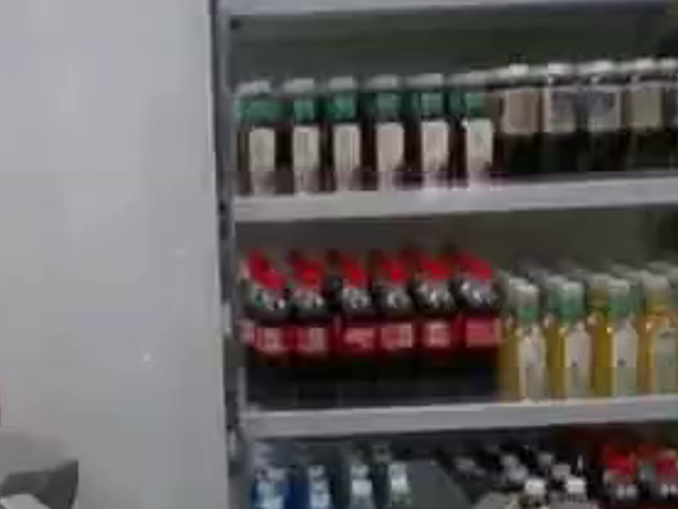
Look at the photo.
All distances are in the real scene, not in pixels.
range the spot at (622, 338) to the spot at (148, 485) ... 43.7 in.
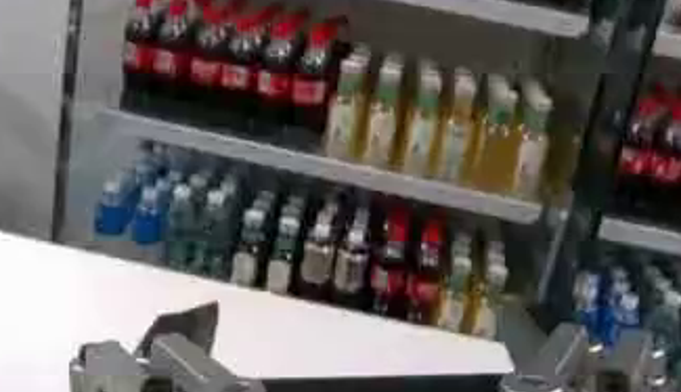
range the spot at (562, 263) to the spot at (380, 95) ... 18.2 in.
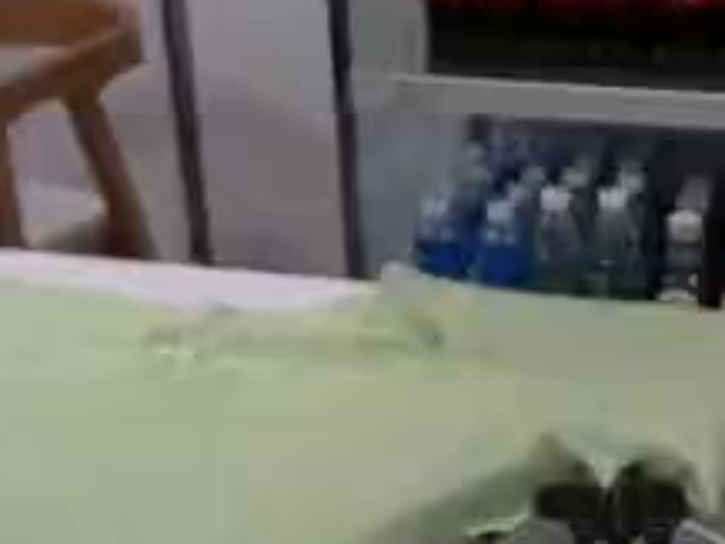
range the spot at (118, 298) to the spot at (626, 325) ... 9.7 in.
